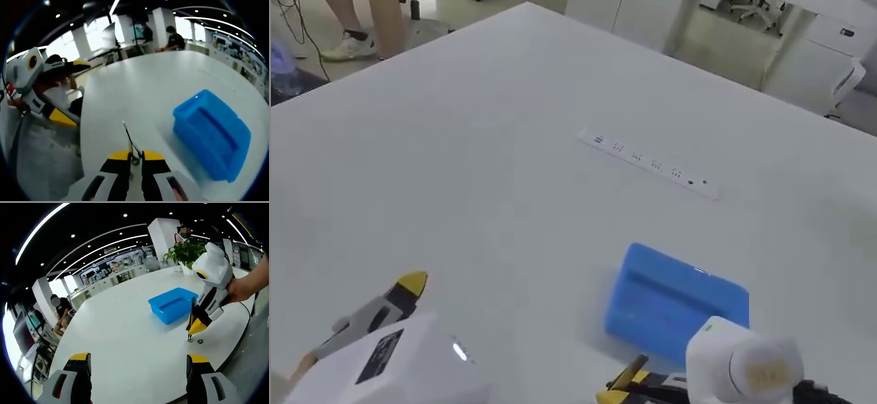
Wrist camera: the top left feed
From the camera, how far is the spot at pixel <87, 48>? In centimetres, please.

around 285.1 cm

The spot at pixel <187, 114> and the spot at pixel <177, 54>: which one is nearer to the camera?

the spot at pixel <187, 114>

How far back from the lens is the spot at pixel <158, 101>? In centimetres, please.

around 23.7 cm

Do you think the spot at pixel <194, 72> or the spot at pixel <82, 175> is closer to the camera?

the spot at pixel <82, 175>

Estimate the distance between the camera and the spot at pixel <142, 146>. In centimetres, please.

around 15.9 cm

How far are the spot at pixel <177, 54> and the spot at pixel <142, 146> from each other? In centimetres, please.

around 77.0 cm

Using depth, how far is the spot at pixel <87, 48> from the spot at pixel <187, 114>? In centimetres, please.

around 432.5 cm

